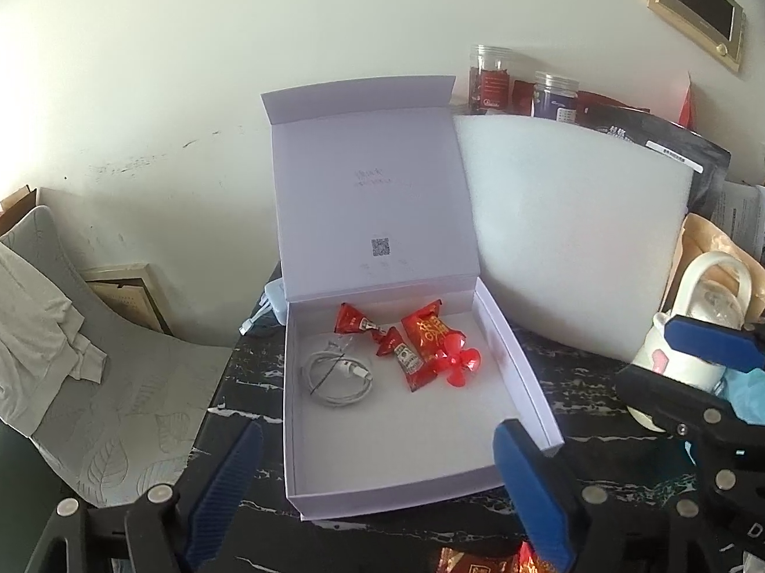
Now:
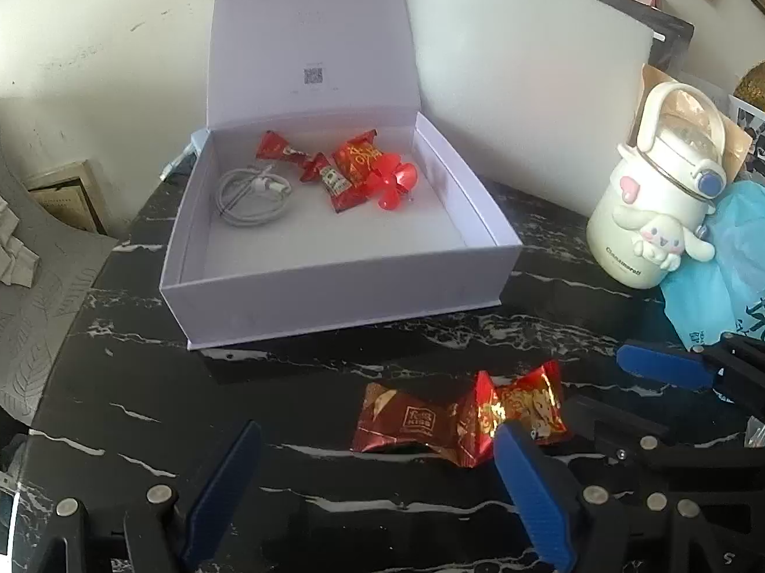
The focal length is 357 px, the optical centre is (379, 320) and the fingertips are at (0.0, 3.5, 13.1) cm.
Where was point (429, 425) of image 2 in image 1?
out of view
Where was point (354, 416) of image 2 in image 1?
[433, 571]
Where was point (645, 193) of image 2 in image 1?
[672, 366]
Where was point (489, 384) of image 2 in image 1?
[528, 552]
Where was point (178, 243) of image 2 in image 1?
[288, 448]
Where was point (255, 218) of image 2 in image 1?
[342, 400]
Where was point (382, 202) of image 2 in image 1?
[450, 379]
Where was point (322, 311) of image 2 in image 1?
[409, 498]
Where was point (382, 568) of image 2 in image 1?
out of view
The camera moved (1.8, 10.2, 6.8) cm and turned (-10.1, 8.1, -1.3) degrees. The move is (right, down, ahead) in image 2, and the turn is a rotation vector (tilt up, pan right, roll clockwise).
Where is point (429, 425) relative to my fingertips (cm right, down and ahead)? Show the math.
In image 1: out of view, so can't triangulate
Depth: about 18.4 cm
Right of the camera: about 2.7 cm
Down from the camera: about 5.6 cm
Offset = (right, down, depth) - fingertips = (2.7, 5.6, 18.4) - (0.0, 3.5, 13.1) = (2.7, 2.1, 5.3) cm
Between the fingers? no
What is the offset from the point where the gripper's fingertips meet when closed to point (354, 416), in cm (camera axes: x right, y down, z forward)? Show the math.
In image 1: (433, 571)
Lens distortion: too large to triangulate
Depth: about 19.9 cm
Right of the camera = (x - centre x) * depth / focal length = (354 - 379) * 19.9 / 357 = -1.4 cm
Down from the camera = (y - centre y) * depth / focal length = (416 - 320) * 19.9 / 357 = 5.4 cm
Offset = (right, down, depth) - fingertips = (-1.4, 5.4, 19.9) - (0.0, 3.5, 13.1) = (-1.4, 1.9, 6.8) cm
Between the fingers? no
